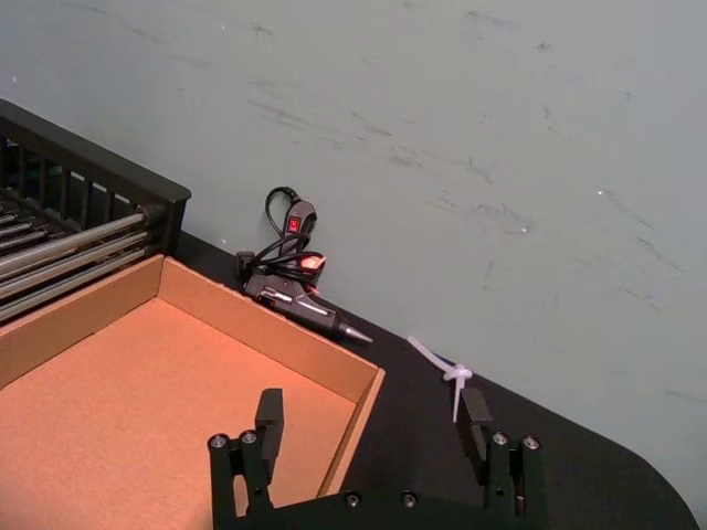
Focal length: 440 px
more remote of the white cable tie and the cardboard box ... The white cable tie
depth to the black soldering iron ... 0.391 m
